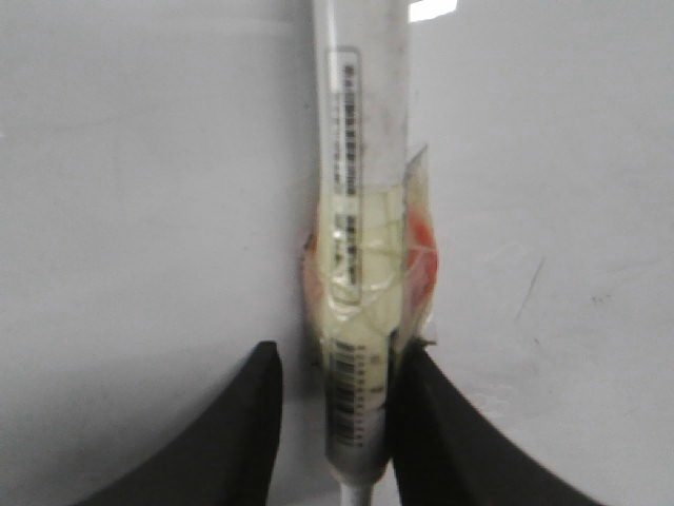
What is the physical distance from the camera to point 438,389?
0.093m

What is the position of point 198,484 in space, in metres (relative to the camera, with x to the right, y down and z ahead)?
(-0.017, 0.032, 0.066)

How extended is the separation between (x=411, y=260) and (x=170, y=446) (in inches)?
2.20

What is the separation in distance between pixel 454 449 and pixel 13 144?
0.095m

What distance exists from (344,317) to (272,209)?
0.094 feet

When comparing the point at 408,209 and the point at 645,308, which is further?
the point at 645,308

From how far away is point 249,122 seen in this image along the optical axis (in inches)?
4.12

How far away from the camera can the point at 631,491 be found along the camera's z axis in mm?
158

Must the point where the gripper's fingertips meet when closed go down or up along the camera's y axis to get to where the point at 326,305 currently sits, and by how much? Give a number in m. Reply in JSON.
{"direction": "up", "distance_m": 0.019}

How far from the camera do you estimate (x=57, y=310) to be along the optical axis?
0.363 feet

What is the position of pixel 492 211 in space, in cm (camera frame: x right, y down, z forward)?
(3.5, -0.5, 11.9)

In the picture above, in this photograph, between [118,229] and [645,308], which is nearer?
[118,229]

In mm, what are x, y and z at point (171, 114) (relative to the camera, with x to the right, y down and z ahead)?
(-33, -23, 102)

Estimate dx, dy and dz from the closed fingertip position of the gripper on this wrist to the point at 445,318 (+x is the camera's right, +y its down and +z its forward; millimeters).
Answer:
(27, -12, 10)

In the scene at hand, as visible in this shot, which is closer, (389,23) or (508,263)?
(389,23)

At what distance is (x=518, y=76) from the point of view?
0.111 m

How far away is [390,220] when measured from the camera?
9.5 centimetres

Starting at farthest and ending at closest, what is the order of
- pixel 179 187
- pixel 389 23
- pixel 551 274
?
pixel 551 274
pixel 179 187
pixel 389 23

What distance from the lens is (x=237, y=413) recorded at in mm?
87

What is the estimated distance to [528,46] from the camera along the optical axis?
0.109m

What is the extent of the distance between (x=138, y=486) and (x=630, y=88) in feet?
0.396

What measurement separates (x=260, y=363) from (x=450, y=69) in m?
0.071

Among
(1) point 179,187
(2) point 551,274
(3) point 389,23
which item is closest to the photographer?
(3) point 389,23

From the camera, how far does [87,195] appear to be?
0.104 metres

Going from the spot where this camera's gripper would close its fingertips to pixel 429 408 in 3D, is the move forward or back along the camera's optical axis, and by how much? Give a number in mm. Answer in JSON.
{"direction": "back", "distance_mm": 24}

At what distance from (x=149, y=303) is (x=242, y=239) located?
2.5 cm

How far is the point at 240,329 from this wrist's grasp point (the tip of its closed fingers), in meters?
0.024
